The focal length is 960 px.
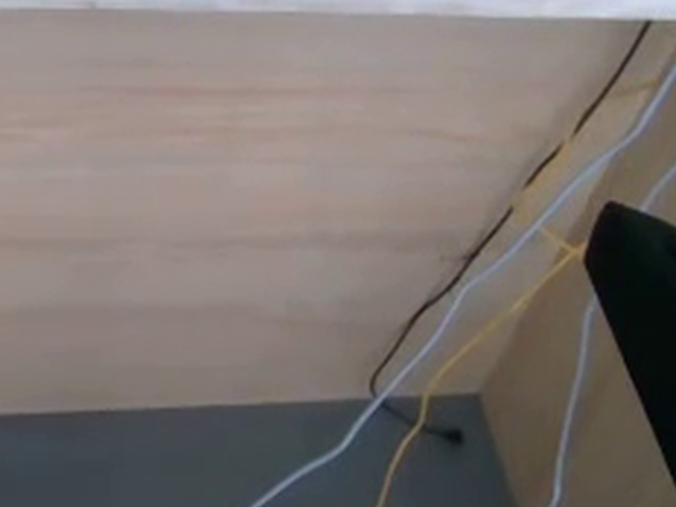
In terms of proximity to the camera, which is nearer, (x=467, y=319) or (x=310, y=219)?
(x=310, y=219)

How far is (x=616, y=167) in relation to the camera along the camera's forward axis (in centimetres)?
102.8

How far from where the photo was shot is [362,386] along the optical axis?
1256 millimetres

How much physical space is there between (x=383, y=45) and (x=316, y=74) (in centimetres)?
6.2

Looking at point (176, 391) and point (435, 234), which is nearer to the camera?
point (435, 234)

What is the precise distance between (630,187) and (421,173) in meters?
0.203

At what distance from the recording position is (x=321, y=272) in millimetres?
1076

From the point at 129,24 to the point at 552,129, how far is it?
0.425 m

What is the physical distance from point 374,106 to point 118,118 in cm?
23.5

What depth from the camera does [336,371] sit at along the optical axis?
1216 millimetres

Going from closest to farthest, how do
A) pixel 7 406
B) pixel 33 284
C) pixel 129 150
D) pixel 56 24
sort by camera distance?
pixel 56 24 → pixel 129 150 → pixel 33 284 → pixel 7 406

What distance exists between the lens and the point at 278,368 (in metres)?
1.186

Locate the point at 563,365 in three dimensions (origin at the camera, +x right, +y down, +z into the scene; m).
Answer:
(0.242, 0.125, 1.139)

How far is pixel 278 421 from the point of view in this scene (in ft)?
4.001

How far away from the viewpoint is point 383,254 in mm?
1076

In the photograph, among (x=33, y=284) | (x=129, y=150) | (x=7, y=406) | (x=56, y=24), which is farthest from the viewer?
(x=7, y=406)

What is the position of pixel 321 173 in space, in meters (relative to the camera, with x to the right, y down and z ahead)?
(-0.018, -0.077, 0.966)

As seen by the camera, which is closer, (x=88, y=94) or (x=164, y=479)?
(x=88, y=94)

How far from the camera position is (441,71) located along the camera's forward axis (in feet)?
2.971

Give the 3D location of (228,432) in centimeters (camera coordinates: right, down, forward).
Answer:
(-13.5, 22.1, 119.5)

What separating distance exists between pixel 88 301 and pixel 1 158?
0.222 meters

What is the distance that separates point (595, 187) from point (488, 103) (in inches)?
6.76

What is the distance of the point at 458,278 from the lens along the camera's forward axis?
3.708ft
